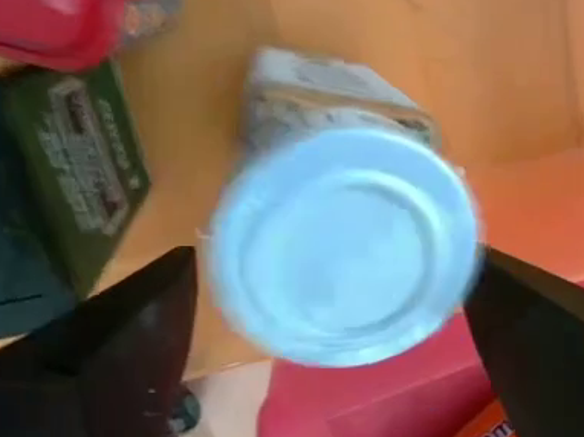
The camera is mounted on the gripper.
What's the fingertip-to-target distance if the target is the white-lidded jar at (344, 249) (millimeters)? Tell me briefly.
The gap between the jaw tips and the white-lidded jar at (344, 249) is about 25 mm.
